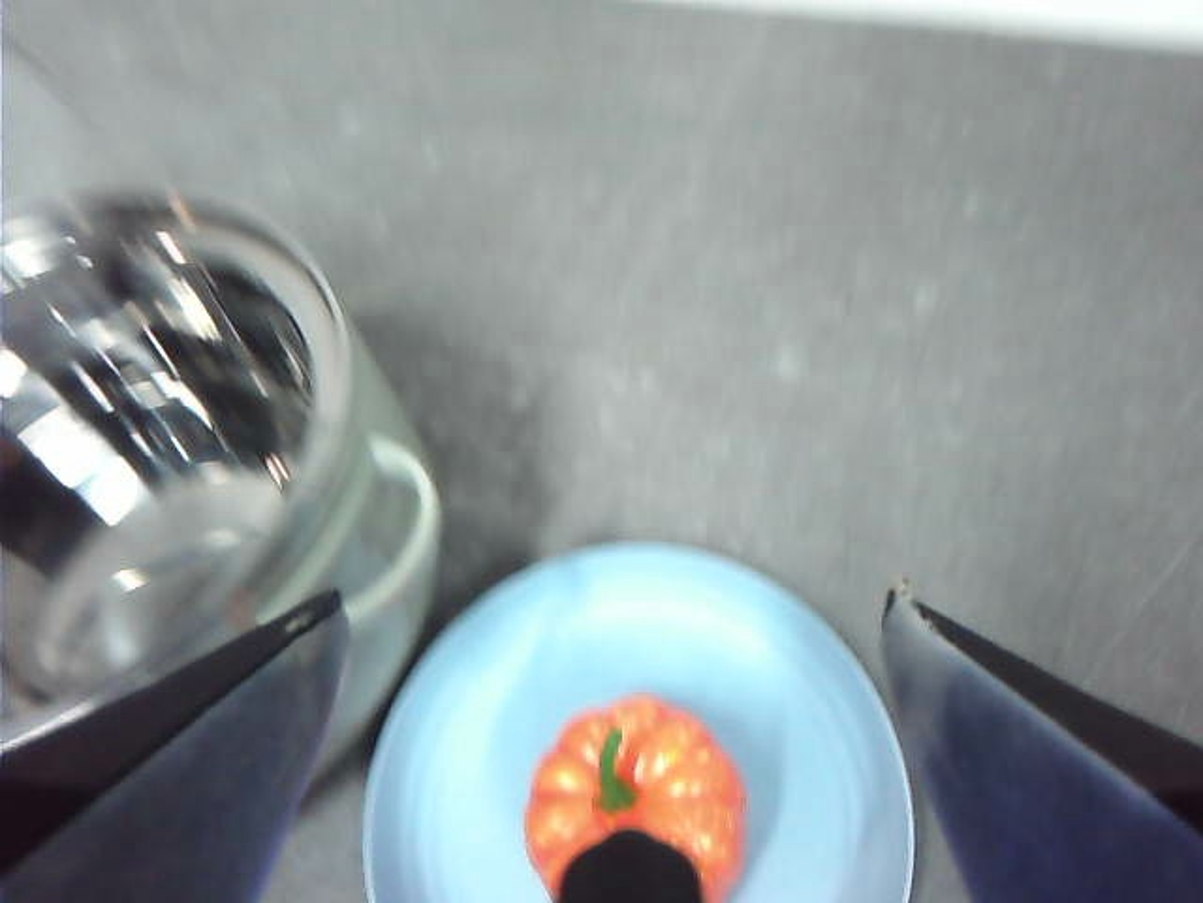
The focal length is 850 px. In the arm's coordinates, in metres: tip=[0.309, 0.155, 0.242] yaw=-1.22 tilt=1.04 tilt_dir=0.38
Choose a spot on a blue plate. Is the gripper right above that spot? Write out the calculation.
Blue plate: pixel (594, 625)
Spot straight below the gripper: (638, 862)
Offset right in the image ≈ -0.019 m
Offset up in the image ≈ 0.107 m
Image right, in the arm's axes = (cos(yaw), sin(yaw)) = (cos(-1.22), sin(-1.22)) = (0.344, -0.939)
Image up, in the arm's axes = (-sin(yaw), cos(yaw)) = (0.939, 0.344)
Move = offset right · image right + offset up · image up = -0.019 · (0.344, -0.939) + 0.107 · (0.939, 0.344) = (0.094, 0.055) m
New position = tip + move = (0.309, 0.155) + (0.094, 0.055) = (0.403, 0.210) m
Length of the move = √(0.094² + 0.055²) = 0.109 m
Lined up (within 0.02 m)? 0.109 ≥ 0.02, so no
